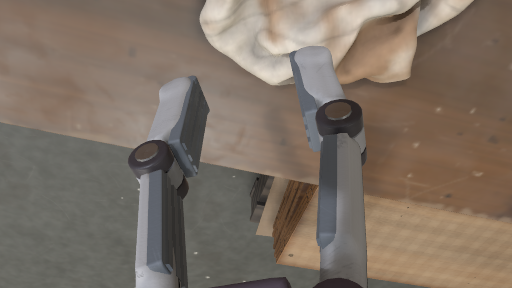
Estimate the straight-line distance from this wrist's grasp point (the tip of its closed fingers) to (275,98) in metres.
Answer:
0.150

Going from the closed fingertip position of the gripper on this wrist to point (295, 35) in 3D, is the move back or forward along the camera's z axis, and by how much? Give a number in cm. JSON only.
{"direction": "forward", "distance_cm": 8.8}

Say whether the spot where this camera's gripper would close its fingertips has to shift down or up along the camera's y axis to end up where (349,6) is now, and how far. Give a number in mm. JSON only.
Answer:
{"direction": "up", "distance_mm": 60}

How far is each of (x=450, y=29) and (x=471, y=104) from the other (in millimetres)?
64

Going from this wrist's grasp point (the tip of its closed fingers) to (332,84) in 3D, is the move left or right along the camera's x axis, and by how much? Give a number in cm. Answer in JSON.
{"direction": "right", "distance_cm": 2.4}

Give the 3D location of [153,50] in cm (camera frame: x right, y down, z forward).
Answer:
(-6.5, -5.9, 25.3)

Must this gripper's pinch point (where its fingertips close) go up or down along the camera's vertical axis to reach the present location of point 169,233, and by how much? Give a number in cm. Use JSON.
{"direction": "down", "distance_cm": 3.2}

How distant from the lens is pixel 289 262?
1212 mm

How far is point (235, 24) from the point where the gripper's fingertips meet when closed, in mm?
120

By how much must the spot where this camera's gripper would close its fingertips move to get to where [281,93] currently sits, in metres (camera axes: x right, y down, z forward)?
(0.020, -0.023, 0.145)

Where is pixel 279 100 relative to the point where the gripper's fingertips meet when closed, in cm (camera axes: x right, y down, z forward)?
(1.9, -1.8, 14.9)

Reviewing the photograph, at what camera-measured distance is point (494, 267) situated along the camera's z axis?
1244 millimetres

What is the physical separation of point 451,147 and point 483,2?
11.3cm

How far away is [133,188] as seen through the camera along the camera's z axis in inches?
56.73

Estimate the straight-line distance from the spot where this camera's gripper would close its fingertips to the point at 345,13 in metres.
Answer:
0.113

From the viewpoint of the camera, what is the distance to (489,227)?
3.669ft

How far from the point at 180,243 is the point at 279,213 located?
1.232 meters

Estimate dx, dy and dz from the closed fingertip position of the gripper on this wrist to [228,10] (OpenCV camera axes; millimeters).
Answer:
(-12, -61, 91)

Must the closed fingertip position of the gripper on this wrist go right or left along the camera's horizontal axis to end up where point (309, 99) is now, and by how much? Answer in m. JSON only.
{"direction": "right", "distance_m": 0.017}

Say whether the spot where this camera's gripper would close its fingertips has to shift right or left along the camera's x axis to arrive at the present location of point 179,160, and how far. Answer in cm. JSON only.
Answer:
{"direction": "left", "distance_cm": 2.0}
